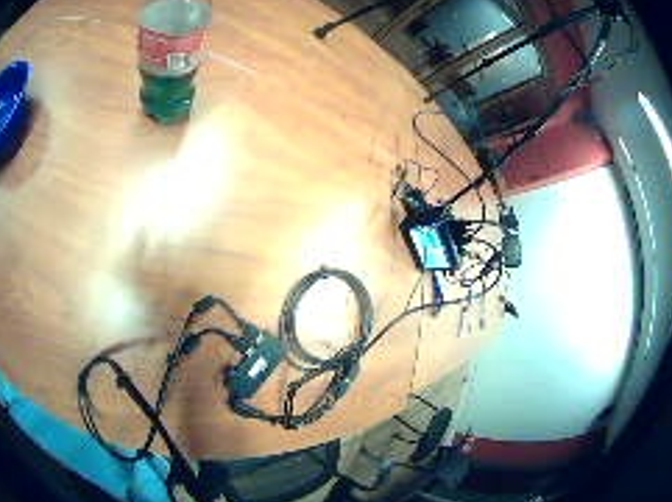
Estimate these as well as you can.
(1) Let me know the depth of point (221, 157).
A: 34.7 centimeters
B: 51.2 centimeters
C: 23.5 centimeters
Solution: C
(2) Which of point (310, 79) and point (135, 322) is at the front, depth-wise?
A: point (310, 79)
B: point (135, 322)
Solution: B
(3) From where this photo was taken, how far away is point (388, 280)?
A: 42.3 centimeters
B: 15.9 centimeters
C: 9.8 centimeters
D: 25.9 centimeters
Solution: A
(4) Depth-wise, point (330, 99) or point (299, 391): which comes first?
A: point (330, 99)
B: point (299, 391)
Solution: B
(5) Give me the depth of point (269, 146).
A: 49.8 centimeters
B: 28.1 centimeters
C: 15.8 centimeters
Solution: B
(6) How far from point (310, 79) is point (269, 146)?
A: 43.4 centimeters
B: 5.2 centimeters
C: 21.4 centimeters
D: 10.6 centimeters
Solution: C
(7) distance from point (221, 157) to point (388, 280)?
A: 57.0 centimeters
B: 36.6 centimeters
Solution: B
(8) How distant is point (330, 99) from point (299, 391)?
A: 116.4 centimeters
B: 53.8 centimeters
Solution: B
